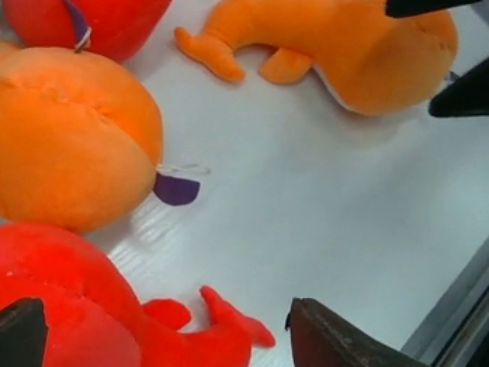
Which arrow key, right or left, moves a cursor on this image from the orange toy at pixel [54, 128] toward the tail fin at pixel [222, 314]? right
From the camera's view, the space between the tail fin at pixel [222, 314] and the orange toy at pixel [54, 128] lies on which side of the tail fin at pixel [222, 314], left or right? left
